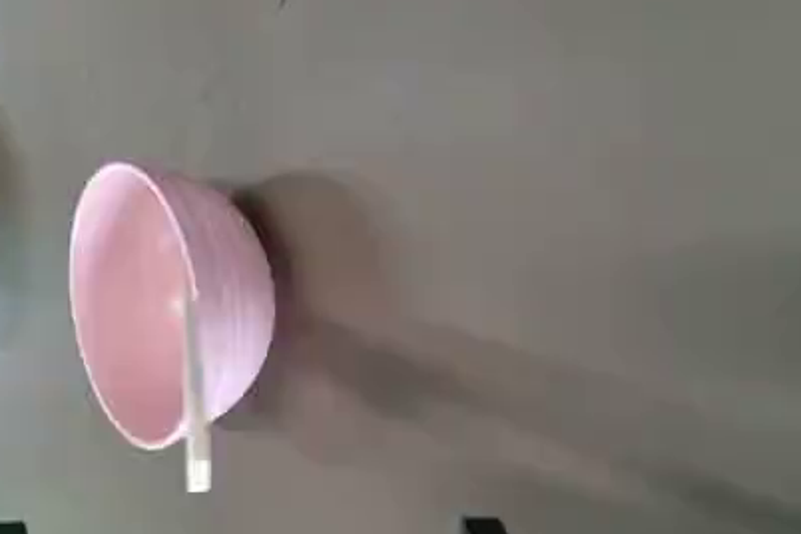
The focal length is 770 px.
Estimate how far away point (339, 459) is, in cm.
31.0
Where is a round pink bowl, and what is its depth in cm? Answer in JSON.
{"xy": [156, 238], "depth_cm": 36.4}
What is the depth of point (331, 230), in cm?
30.0
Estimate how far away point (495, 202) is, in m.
0.24
